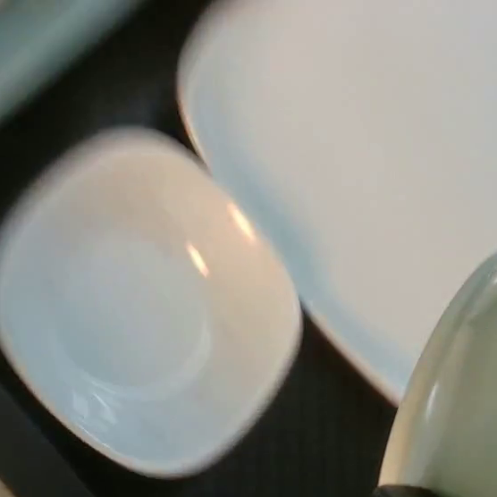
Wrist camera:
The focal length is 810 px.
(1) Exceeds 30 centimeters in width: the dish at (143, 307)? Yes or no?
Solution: no
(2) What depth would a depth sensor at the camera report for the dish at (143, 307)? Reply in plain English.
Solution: That's 36 centimeters.
